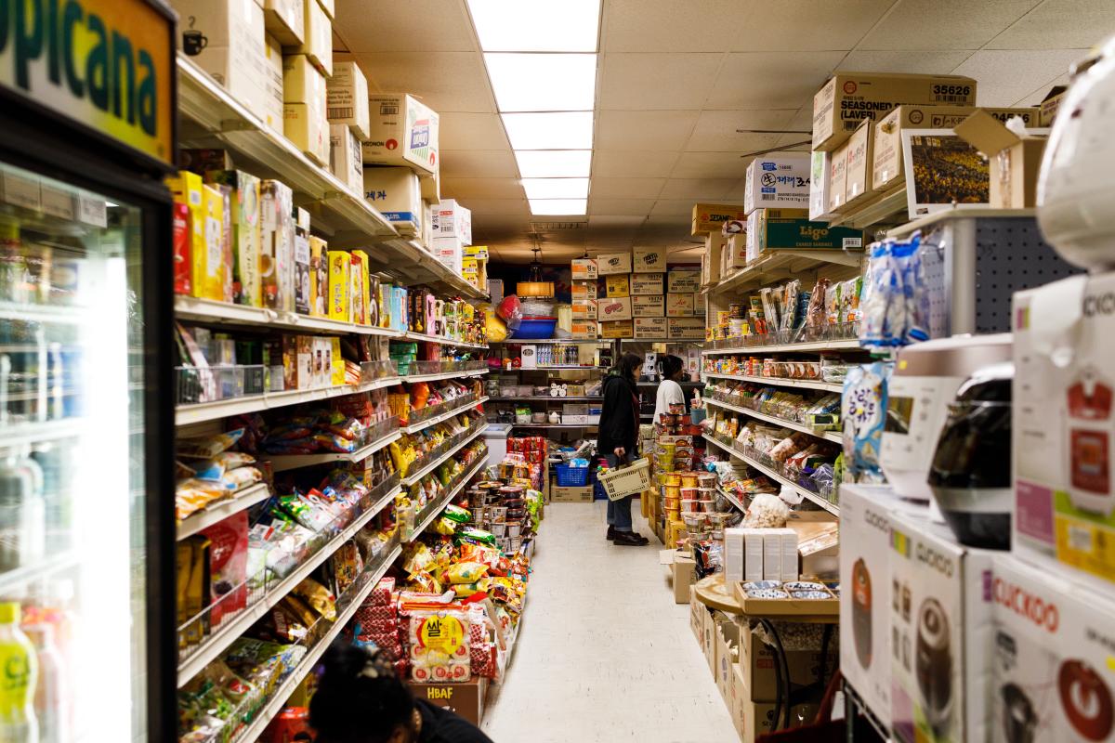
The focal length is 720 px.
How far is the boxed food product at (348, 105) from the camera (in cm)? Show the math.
Edge pixels: (354, 62), (356, 135)
Actual span ≈ 32.2 cm
Apparent span = √((356 - 354)² + (135 - 62)²) = 73 px
Depth = focal length · actual span / apparent span = 720 · 32.2 / 73 = 317.6 cm
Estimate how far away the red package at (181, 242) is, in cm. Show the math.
Edge pixels: (181, 202), (183, 295)
Actual span ≈ 22.5 cm
Apparent span = √((183 - 181)² + (295 - 202)²) = 93 px
Depth = focal length · actual span / apparent span = 720 · 22.5 / 93 = 174.2 cm
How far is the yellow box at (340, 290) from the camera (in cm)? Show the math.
Edge pixels: (339, 250), (339, 320)
Actual span ≈ 29.7 cm
Apparent span = 320 - 250 = 70 px
Depth = focal length · actual span / apparent span = 720 · 29.7 / 70 = 305.5 cm
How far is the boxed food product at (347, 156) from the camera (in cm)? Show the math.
Edge pixels: (346, 125), (348, 189)
Actual span ≈ 27.5 cm
Apparent span = √((348 - 346)² + (189 - 125)²) = 64 px
Depth = focal length · actual span / apparent span = 720 · 27.5 / 64 = 309.4 cm
